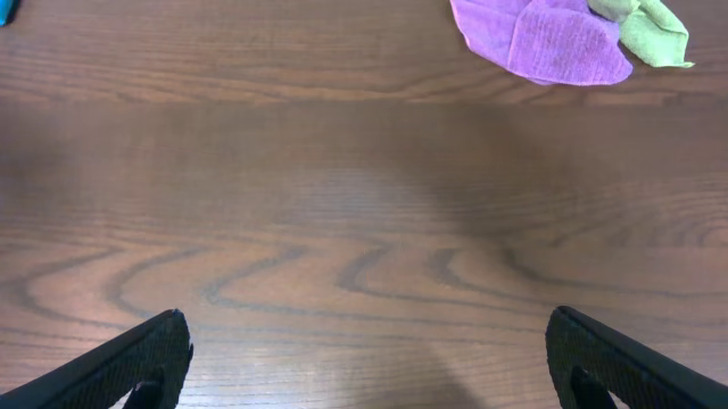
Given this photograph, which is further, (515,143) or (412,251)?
(515,143)

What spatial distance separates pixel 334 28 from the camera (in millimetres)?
482

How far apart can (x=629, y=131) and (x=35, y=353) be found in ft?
2.231

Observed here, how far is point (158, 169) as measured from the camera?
1.354 feet

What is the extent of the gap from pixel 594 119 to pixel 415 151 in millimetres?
225

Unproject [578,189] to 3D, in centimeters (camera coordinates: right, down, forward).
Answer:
(24.6, -1.5, 41.4)

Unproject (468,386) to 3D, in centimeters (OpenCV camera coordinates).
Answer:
(10.1, 17.4, 34.6)

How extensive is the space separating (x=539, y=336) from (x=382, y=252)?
0.574 feet

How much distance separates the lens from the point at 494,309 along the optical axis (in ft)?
1.213

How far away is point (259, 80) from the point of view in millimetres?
454

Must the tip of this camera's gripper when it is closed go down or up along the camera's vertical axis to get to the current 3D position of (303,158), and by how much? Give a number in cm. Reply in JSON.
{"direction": "up", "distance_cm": 8.5}

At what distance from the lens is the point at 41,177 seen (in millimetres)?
407

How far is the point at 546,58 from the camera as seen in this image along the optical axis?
43.0cm

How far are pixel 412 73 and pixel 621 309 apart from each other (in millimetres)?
349

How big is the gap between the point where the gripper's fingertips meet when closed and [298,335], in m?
0.287

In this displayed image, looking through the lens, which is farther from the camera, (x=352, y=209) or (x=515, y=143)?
(x=515, y=143)

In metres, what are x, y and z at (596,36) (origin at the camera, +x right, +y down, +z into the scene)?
(0.249, -0.175, 0.385)

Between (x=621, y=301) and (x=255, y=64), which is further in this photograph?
(x=255, y=64)

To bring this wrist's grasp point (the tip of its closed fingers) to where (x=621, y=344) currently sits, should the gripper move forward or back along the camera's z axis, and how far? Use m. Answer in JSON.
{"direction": "back", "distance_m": 0.024}

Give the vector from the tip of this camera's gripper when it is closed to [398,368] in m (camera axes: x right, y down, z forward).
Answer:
(0.036, 0.123, 0.256)

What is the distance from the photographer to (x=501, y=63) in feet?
1.508

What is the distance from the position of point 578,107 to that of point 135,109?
53.6 cm

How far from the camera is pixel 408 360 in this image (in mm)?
353

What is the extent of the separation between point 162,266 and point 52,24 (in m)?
0.371

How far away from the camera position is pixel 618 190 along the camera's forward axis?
1.361ft
